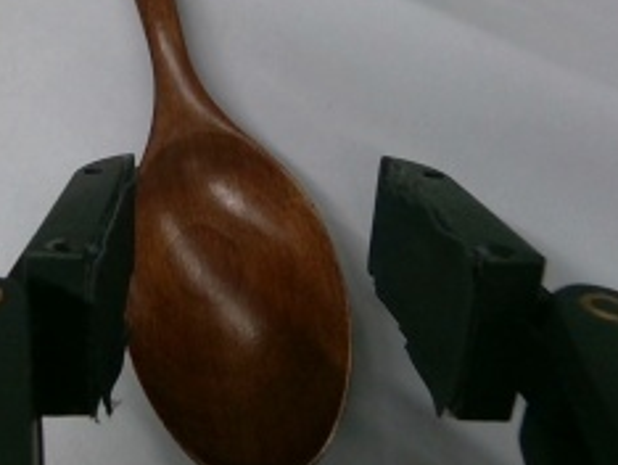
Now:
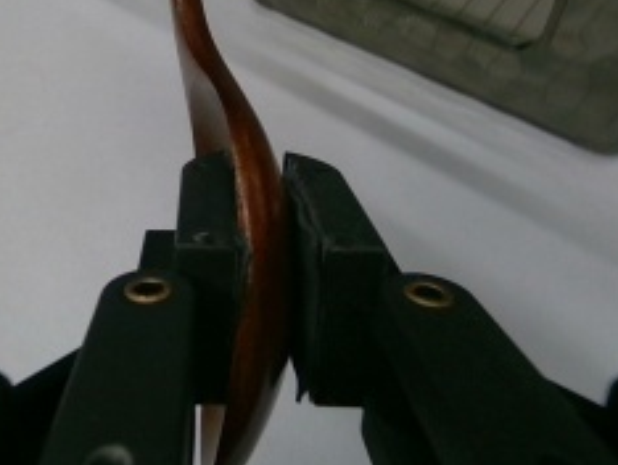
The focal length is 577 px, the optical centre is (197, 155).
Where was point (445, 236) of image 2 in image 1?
[348, 41]
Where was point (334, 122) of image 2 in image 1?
out of view
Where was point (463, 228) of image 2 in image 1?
[371, 30]
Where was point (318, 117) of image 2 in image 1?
out of view
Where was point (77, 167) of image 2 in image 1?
out of view
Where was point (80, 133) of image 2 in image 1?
out of view
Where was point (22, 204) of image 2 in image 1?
out of view
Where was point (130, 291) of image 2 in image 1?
on the gripper
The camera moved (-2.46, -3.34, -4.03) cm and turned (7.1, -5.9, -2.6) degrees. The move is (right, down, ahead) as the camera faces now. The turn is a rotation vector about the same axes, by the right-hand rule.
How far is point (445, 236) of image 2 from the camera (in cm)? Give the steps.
Same point in image 1: (348, 41)
Lens distortion: small
Corrected for the turn = (348, 41) rotated by (-7.1, 5.9, 2.6) degrees = (414, 120)
Disparity in y = 120 − 236 = -116 px
Pixels from centre = 120 − 155 = -35 px
Depth = (focal length × move down − pixels from centre × move ahead) ÷ disparity = (577 × (-3.34) − (-35) × (-4.03)) ÷ (-116) = (-1927.18 − 141.05) ÷ (-116) = -2068.23 ÷ (-116) = 17.8 cm
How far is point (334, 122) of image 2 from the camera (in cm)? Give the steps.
Same point in image 1: out of view, so can't triangulate
Estimated depth ≈ 20.6 cm
